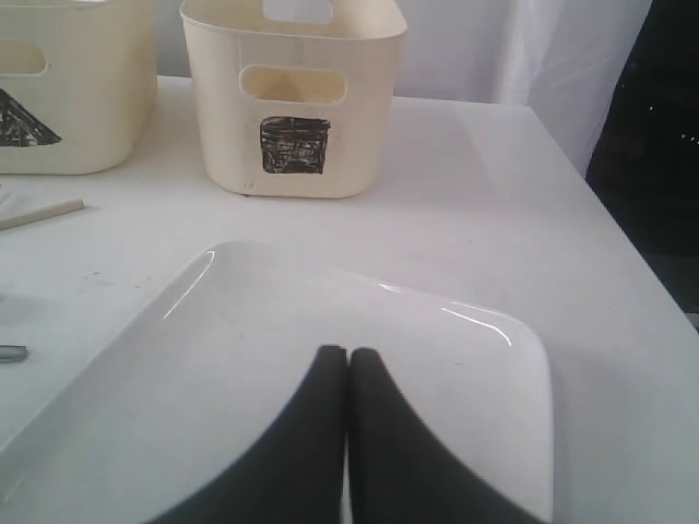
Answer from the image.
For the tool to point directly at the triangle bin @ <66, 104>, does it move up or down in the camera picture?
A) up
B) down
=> A
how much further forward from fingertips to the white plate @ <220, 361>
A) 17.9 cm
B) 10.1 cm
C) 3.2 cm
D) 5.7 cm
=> A
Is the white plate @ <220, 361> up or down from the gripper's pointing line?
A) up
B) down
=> B
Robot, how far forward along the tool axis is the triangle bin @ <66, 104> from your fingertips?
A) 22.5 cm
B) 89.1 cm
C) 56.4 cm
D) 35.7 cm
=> D
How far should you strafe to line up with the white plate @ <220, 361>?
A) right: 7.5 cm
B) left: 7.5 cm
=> B
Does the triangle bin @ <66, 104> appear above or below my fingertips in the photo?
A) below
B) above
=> B
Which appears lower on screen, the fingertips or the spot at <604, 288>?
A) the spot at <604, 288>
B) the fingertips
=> B
